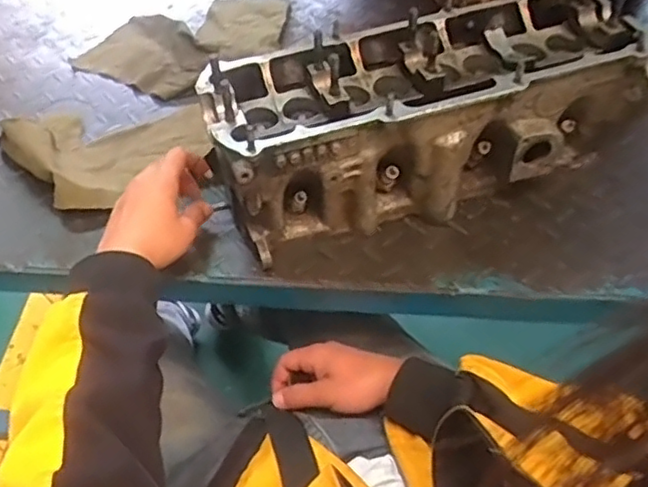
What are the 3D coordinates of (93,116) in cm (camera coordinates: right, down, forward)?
(-28.1, -15.5, 75.3)

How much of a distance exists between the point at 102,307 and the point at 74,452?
0.12 metres

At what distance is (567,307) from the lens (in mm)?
591

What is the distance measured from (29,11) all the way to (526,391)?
86.1cm

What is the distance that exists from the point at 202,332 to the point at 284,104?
0.83 meters

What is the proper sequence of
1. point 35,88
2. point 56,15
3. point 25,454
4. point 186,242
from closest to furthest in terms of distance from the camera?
point 25,454, point 186,242, point 35,88, point 56,15

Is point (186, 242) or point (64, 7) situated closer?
point (186, 242)

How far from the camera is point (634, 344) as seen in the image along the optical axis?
59.8 centimetres

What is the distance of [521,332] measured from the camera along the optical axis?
624 mm

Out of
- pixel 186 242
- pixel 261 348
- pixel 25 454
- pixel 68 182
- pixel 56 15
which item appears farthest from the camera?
pixel 261 348

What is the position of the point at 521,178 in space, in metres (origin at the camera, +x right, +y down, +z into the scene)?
(0.193, -0.064, 0.643)

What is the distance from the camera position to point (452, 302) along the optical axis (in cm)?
59.8

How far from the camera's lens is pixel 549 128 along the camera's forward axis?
61.8cm

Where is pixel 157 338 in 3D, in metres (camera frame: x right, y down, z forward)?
(-0.122, 0.070, 0.457)

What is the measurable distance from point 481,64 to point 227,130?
28.3cm

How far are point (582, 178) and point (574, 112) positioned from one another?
0.08m

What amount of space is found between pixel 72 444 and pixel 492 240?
0.43 m

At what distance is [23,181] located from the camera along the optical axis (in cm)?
67.6

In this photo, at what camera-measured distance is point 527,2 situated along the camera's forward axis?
0.67 meters

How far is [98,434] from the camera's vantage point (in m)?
0.37

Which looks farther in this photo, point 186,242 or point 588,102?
point 588,102

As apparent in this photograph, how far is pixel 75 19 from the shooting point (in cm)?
90.1
